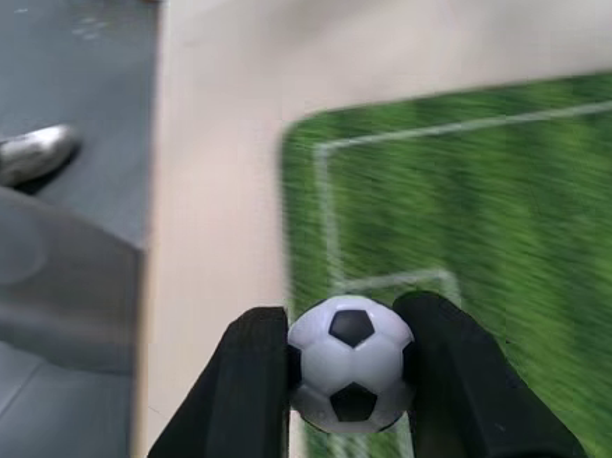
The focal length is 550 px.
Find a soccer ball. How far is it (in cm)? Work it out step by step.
Pixel: (350, 342)
Edges: (350, 296), (350, 433)
Apparent size = 433 - 296 = 137 px
Physical size ≈ 2.1 cm
Depth = focal length · physical size / apparent size = 550 · 2.1 / 137 = 8.4 cm
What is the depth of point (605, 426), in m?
0.13
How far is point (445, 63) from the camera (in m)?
0.19
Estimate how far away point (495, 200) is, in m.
0.16
